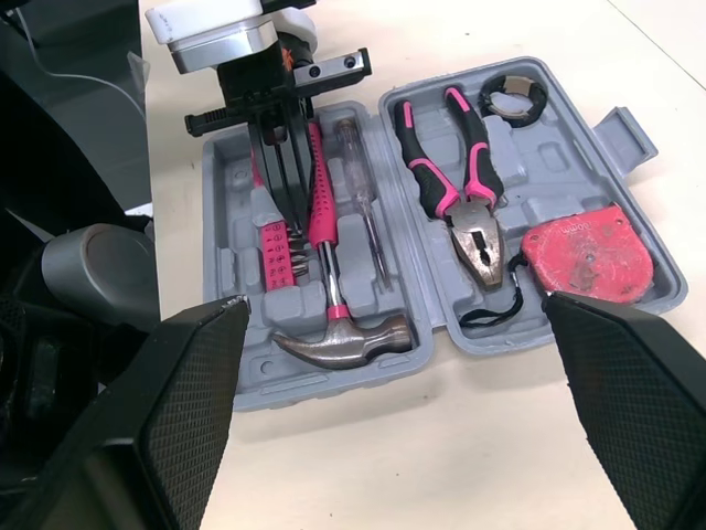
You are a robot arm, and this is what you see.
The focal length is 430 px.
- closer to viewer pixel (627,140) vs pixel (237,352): pixel (237,352)
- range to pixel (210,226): 268 mm
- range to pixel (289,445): 230 mm
